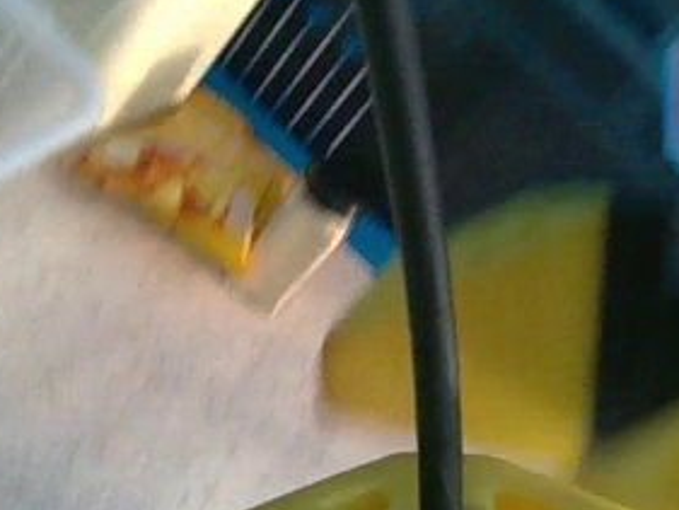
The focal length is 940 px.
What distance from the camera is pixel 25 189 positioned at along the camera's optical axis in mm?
558

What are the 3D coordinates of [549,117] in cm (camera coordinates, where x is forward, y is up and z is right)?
(64.5, 9.6, 14.7)

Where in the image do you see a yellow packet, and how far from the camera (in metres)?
[199, 189], 0.571 metres

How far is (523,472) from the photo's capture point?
0.085 metres

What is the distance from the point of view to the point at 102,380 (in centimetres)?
51.1

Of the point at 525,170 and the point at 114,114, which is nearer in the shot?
the point at 114,114

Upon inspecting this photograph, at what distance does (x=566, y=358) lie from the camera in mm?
181

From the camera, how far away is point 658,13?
1.903 ft

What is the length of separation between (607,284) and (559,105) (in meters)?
0.480

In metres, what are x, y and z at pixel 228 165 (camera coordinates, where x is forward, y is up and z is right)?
(0.590, 0.056, -0.068)

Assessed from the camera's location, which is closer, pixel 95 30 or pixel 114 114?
pixel 95 30

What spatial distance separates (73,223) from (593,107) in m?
0.343

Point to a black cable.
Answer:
(380, 68)

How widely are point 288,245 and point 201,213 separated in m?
0.054

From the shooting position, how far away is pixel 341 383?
0.169 metres

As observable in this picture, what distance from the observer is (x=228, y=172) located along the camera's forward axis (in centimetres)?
58.4

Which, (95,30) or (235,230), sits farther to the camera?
(235,230)

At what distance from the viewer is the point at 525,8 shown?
24.39 inches

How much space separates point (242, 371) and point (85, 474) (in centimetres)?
11.9
